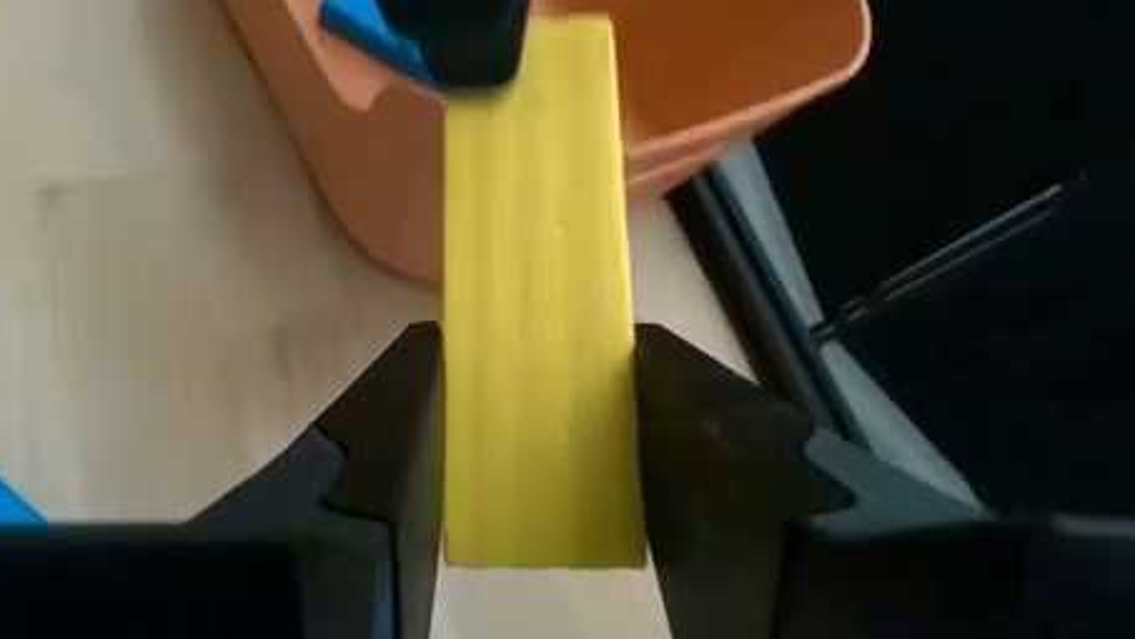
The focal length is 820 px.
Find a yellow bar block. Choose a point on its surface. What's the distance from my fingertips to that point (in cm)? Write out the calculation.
Where the fingertips would meet: pixel (533, 352), depth ≈ 10.9 cm
Yellow bar block: pixel (529, 289), depth ≈ 10.3 cm
Ahead = object depth − fingertip depth = 10.3 − 10.9 = -0.6 cm
Right of the fingertips ≈ -0.1 cm
Down from the fingertips ≈ -0.9 cm
Distance = √(ahead² + right² + down²) = √((-0.6)² + (-0.1)² + (-0.9)²) = 1.1 cm
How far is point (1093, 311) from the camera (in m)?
1.060
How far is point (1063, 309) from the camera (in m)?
1.094
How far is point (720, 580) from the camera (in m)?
0.070
